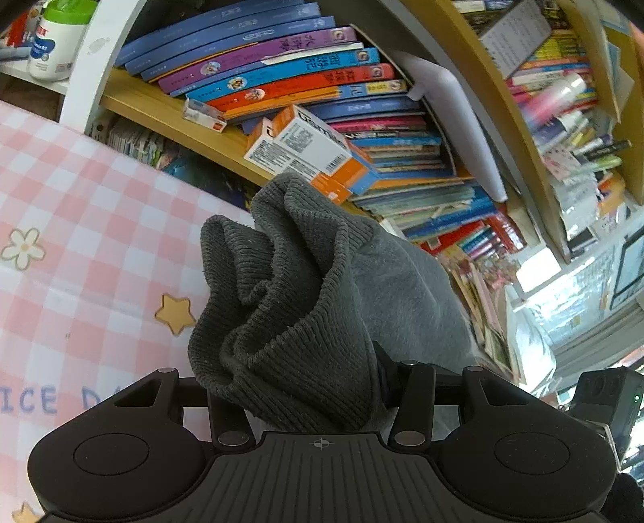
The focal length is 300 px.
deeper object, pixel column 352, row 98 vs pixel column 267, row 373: Pixel column 352, row 98
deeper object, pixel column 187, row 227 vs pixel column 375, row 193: Pixel column 375, row 193
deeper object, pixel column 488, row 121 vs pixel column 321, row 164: Pixel column 488, row 121
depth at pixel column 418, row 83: 292 mm
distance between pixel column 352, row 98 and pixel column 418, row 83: 85 mm
